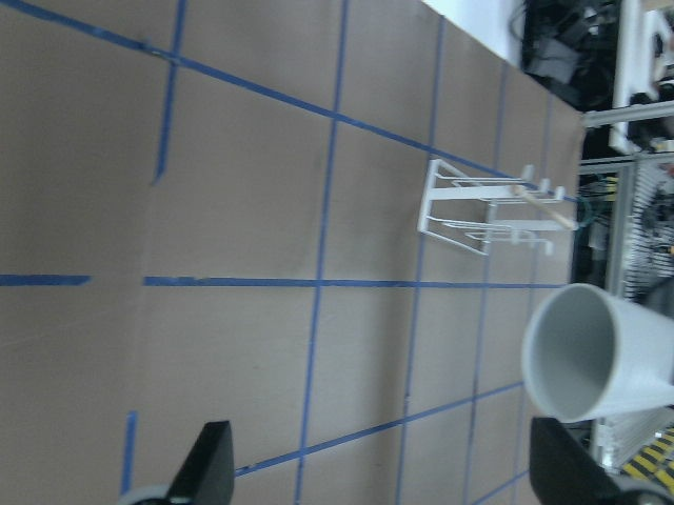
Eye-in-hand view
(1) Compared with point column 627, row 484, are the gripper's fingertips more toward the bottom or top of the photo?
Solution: top
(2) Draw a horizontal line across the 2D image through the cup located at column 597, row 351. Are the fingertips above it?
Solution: nope
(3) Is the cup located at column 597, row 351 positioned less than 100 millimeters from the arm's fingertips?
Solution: nope
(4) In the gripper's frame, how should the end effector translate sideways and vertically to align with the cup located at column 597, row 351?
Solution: right: 179 millimeters, down: 38 millimeters
